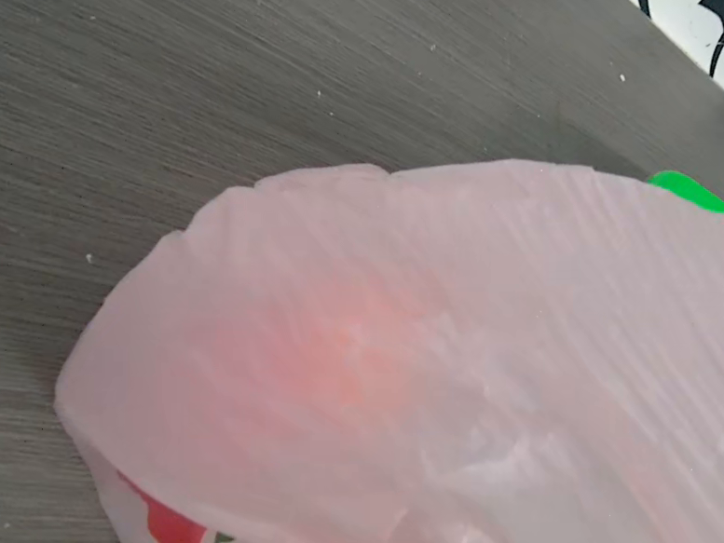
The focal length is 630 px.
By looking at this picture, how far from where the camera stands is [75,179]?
28.9cm

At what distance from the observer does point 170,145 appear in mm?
317

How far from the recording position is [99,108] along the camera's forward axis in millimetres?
303

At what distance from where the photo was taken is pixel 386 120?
1.315 ft

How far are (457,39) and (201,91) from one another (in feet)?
0.699

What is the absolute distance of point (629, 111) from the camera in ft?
1.942

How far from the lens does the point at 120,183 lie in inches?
11.80

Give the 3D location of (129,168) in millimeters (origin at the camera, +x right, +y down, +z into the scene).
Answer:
(-102, -44, 303)

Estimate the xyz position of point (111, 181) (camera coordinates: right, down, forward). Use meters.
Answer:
(-0.108, -0.037, 0.297)

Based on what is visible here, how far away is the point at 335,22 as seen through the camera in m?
0.396

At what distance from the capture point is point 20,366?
26.1 centimetres

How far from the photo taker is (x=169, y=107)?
1.053 ft

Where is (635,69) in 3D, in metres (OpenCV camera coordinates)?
(0.286, -0.196, 0.618)

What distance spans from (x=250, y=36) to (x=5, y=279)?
0.567 feet

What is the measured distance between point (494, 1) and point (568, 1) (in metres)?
0.119

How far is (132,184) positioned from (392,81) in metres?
0.185
